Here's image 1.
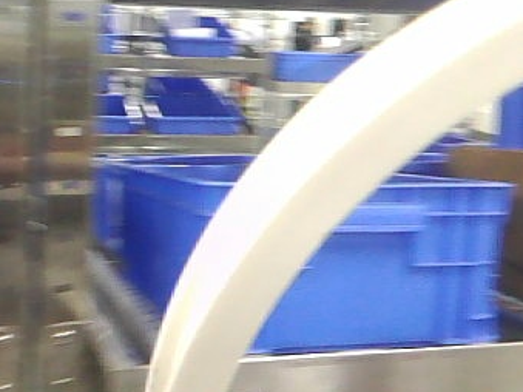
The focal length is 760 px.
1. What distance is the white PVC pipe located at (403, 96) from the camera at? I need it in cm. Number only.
8.2
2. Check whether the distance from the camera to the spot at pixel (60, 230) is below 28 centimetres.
nope
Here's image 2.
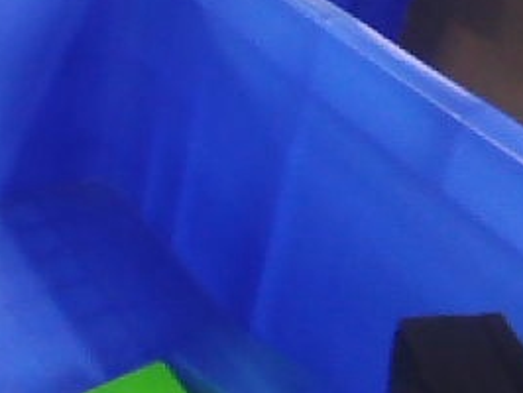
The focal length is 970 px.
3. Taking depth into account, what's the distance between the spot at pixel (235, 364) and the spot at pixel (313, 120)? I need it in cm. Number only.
11.5
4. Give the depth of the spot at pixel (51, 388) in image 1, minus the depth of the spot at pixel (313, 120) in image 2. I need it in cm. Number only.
28.0
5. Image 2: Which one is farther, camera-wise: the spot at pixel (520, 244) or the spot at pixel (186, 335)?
spot at pixel (186, 335)
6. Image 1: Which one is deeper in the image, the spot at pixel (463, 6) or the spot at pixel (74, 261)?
spot at pixel (74, 261)
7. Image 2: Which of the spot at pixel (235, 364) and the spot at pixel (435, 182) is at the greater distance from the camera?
spot at pixel (235, 364)
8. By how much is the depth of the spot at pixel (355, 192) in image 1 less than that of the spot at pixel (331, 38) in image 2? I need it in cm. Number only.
26.7
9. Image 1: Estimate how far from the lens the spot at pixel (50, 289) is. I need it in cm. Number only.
65.6
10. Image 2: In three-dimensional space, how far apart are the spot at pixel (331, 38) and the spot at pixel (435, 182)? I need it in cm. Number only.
6.4
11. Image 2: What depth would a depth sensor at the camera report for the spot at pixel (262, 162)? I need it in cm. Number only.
39.6
